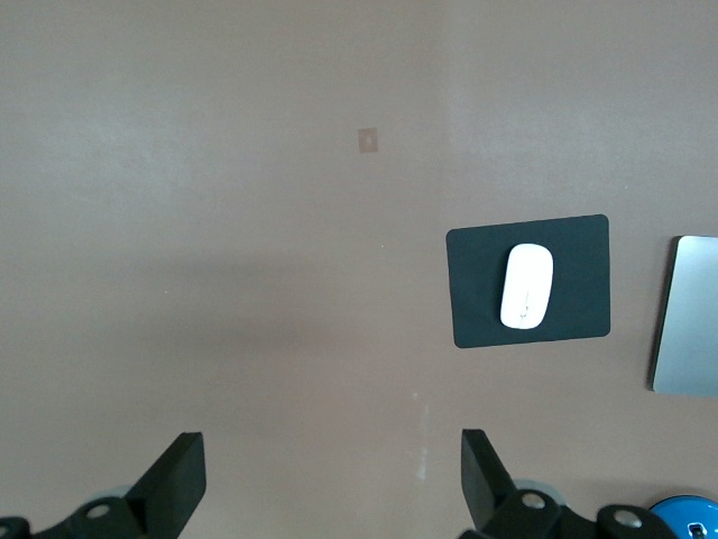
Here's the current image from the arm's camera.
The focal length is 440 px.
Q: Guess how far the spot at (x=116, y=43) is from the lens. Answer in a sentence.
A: From the viewpoint of this photo, the spot at (x=116, y=43) is 21.8 in away.
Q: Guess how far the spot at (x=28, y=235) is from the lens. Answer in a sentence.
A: From the viewpoint of this photo, the spot at (x=28, y=235) is 23.7 in away.
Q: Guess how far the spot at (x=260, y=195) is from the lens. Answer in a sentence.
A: From the viewpoint of this photo, the spot at (x=260, y=195) is 22.7 in away.
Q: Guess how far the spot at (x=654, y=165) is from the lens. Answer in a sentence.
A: From the viewpoint of this photo, the spot at (x=654, y=165) is 21.3 in away.
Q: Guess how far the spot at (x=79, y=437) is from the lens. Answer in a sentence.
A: From the viewpoint of this photo, the spot at (x=79, y=437) is 25.6 in away.
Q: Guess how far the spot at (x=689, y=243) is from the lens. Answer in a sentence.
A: From the viewpoint of this photo, the spot at (x=689, y=243) is 21.5 in away.
